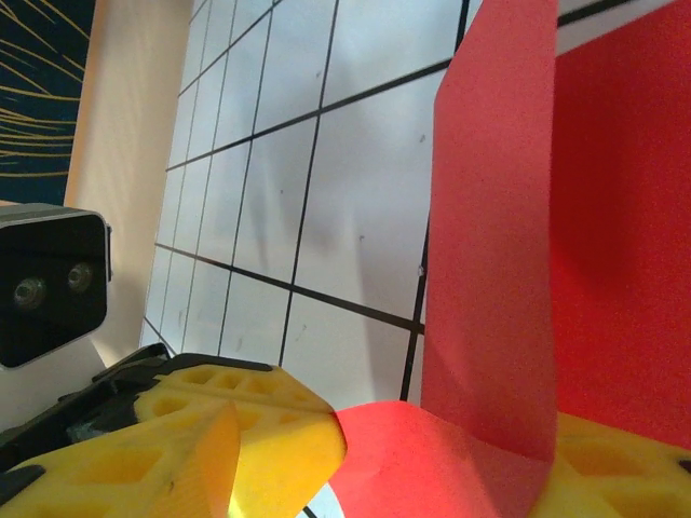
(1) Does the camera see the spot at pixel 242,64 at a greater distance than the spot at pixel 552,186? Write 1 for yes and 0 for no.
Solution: 1
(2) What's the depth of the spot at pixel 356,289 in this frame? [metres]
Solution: ~0.191 meters
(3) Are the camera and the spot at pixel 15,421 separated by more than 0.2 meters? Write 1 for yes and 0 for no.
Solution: 0
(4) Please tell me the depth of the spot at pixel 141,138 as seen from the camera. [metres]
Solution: ~0.630 meters
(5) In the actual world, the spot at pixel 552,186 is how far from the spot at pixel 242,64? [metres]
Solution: ~0.318 meters
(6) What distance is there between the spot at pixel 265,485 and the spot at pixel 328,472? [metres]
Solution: ~0.021 meters
